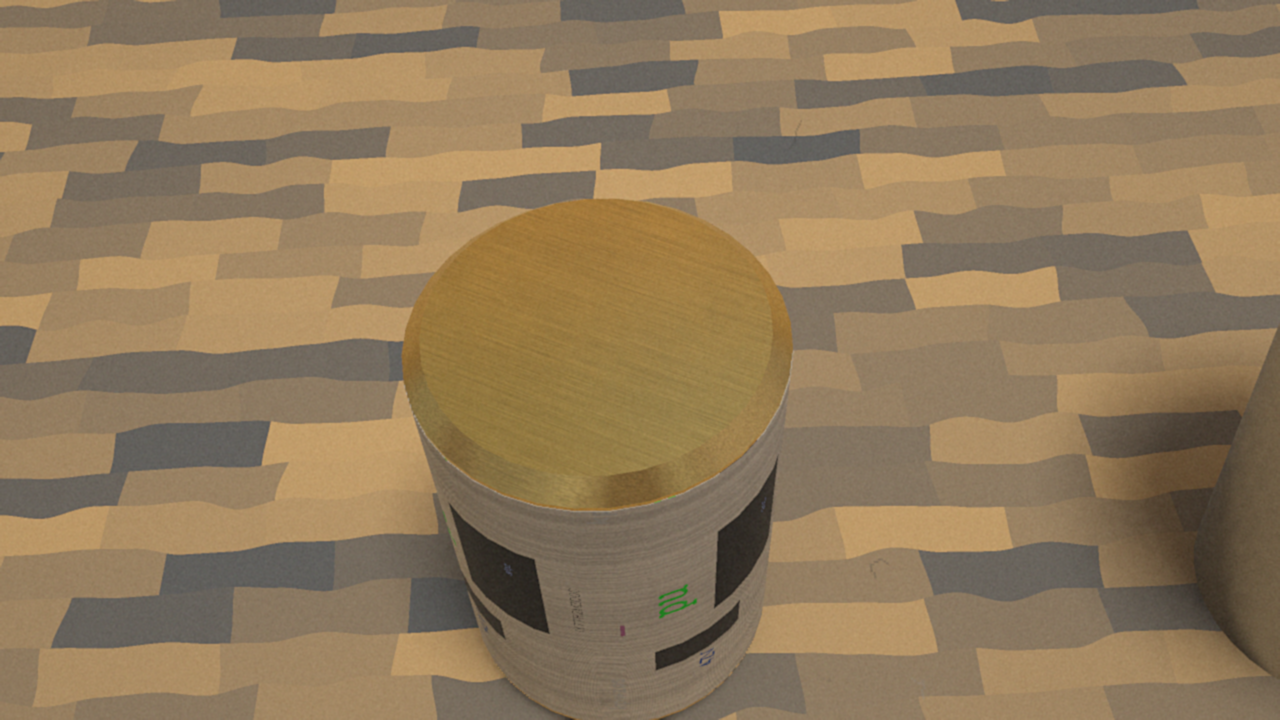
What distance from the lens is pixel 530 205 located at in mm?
401

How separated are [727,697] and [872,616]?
1.69 inches

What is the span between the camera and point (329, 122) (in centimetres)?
42.7

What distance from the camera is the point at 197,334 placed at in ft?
1.219

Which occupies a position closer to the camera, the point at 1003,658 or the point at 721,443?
the point at 721,443

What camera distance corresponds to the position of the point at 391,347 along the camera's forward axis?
367mm

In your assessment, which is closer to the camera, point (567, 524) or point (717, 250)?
point (567, 524)

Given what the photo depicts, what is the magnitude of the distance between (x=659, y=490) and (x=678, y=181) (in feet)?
0.694

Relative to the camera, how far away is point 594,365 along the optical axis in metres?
0.223

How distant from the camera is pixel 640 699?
28.0 cm

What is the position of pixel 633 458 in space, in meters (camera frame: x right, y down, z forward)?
(-0.001, 0.017, 0.211)

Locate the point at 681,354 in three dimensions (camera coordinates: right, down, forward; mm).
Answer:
(8, -1, 224)

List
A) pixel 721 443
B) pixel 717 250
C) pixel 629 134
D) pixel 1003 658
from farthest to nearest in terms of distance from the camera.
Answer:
pixel 629 134, pixel 1003 658, pixel 717 250, pixel 721 443

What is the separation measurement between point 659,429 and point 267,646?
0.150 meters

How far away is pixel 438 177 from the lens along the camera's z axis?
410 mm

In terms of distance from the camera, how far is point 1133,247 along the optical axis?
38.2cm

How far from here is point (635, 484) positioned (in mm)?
209

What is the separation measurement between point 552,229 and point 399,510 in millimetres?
121

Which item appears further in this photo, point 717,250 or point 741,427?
point 717,250

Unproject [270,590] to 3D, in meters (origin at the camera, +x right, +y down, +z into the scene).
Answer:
(-0.096, 0.060, 0.319)

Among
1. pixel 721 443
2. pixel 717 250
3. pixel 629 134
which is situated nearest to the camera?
pixel 721 443

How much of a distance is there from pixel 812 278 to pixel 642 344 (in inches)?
6.43
